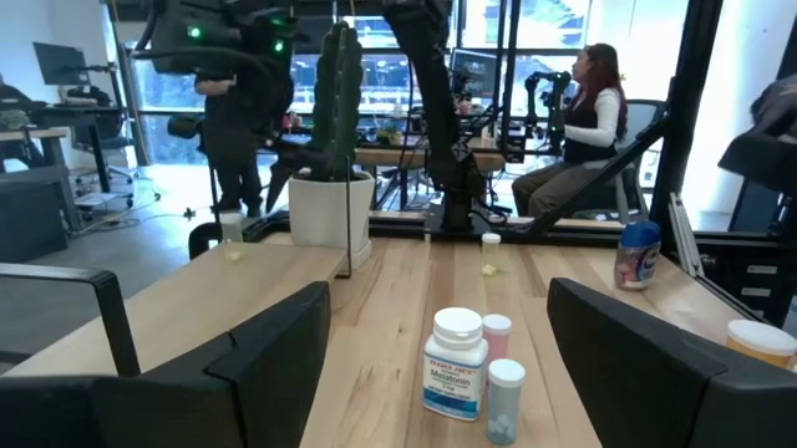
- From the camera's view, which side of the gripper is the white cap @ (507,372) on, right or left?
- Right.
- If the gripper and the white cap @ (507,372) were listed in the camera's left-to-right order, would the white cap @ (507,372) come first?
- No.
